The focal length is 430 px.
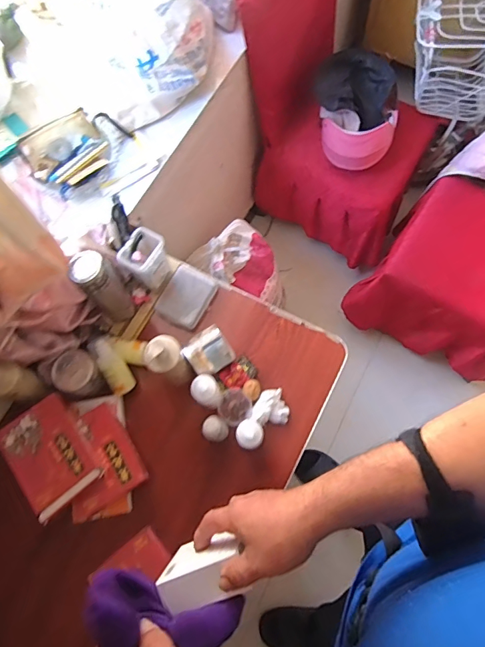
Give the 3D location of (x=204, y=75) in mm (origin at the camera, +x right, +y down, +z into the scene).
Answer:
(-89, -584, 1009)

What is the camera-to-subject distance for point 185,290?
886 mm

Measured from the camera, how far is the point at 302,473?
1.430 metres

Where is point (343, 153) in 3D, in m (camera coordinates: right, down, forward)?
(0.301, -0.505, 1.272)

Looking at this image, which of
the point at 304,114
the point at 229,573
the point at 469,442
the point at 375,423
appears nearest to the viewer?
the point at 469,442

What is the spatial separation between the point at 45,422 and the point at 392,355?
48.50 inches

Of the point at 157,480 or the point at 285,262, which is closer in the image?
the point at 157,480

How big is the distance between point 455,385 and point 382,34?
1.475m

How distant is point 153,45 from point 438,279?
0.950m

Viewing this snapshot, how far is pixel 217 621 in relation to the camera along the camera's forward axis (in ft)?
1.339

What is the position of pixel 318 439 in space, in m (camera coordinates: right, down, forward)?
(0.277, 0.419, 1.549)

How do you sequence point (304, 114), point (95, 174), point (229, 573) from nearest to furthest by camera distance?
point (229, 573) → point (95, 174) → point (304, 114)

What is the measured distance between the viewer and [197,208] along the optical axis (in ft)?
4.117

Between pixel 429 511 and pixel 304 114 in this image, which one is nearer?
pixel 429 511

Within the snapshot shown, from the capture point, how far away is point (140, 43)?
0.872m

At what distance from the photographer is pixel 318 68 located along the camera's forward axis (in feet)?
4.211

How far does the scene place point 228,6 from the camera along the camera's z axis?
1.088 metres

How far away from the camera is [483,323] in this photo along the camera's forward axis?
4.036ft

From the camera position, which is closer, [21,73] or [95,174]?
[95,174]

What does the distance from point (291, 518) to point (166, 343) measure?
0.406 meters

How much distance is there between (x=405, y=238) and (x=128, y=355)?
88.6 centimetres

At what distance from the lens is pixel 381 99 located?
1.308 metres

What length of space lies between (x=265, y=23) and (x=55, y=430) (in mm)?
1050
